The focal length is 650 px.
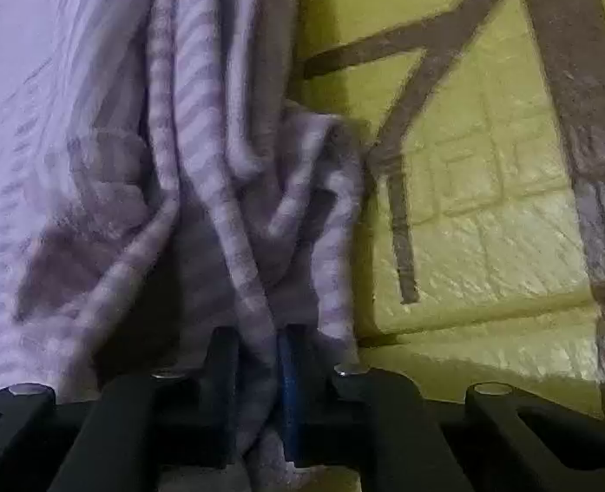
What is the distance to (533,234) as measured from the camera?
0.132 meters

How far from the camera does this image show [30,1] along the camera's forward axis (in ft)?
0.731

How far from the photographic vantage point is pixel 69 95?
0.459 feet

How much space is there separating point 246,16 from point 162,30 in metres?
0.022

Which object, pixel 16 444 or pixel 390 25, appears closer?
pixel 16 444

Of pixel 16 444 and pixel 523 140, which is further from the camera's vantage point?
pixel 523 140

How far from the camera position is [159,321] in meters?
0.138

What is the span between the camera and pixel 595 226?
12.4 centimetres

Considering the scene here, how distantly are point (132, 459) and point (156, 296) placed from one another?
7.0cm

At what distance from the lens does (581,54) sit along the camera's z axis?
0.410 feet

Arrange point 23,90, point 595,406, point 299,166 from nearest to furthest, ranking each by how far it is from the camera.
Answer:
point 595,406, point 299,166, point 23,90

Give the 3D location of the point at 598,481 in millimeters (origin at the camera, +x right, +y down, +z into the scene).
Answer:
(35, 28, 66)

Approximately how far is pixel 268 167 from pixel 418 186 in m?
0.036

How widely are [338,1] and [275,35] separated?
0.027 m

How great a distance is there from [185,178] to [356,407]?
0.068 meters

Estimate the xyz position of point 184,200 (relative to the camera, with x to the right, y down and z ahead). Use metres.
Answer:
(-0.026, -0.010, 0.140)

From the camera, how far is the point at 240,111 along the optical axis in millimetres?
138

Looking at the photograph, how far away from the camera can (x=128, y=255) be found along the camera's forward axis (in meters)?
0.131

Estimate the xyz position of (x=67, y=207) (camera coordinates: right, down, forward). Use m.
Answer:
(-0.051, -0.008, 0.133)

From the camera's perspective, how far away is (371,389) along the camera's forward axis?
0.095 metres

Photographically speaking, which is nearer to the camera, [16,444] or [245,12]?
[16,444]

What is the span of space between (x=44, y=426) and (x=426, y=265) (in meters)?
0.094

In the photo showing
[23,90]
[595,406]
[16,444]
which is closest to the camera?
[16,444]
